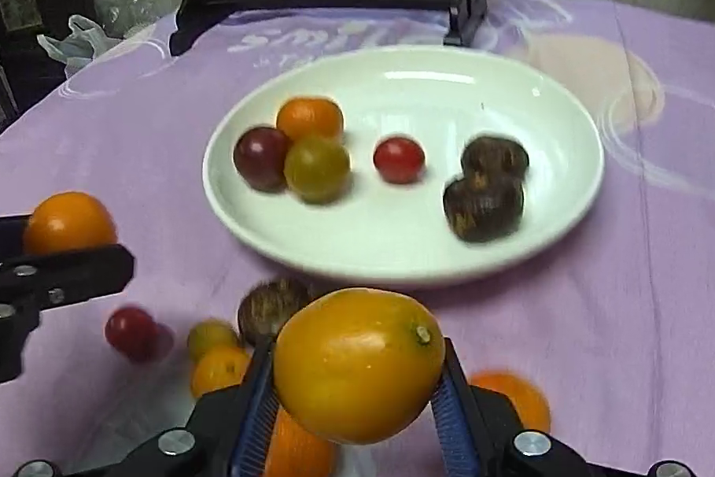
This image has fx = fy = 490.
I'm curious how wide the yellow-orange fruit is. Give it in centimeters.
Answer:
3.7 centimeters
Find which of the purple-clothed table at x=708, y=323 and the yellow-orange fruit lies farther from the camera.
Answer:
the purple-clothed table
